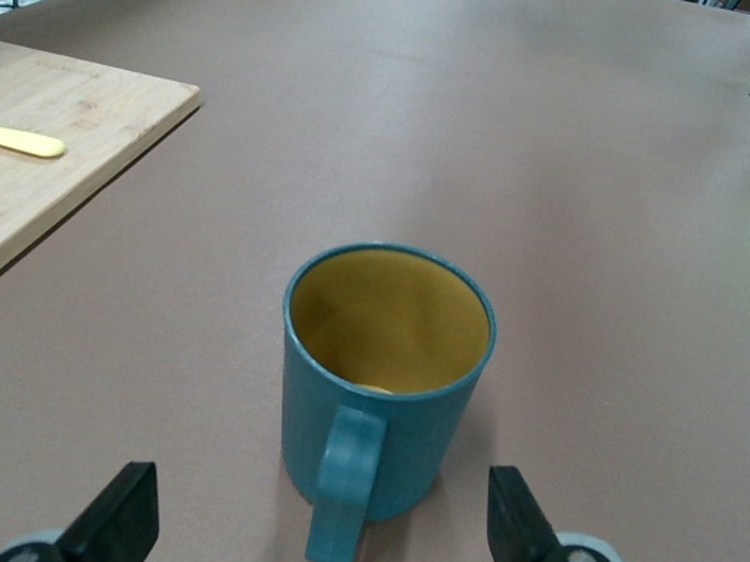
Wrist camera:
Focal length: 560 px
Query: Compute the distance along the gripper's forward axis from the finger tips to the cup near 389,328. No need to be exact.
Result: 10 cm
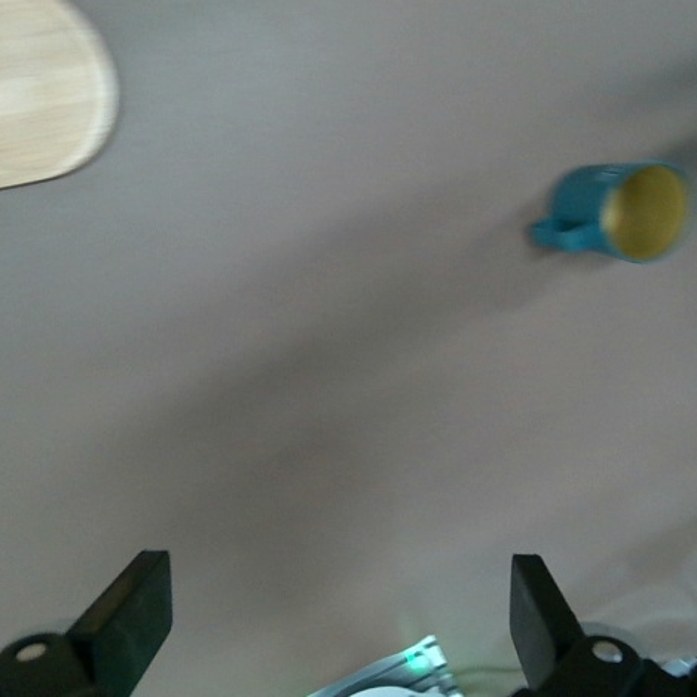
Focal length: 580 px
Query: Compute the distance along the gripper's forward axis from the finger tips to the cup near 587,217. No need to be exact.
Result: 32 cm
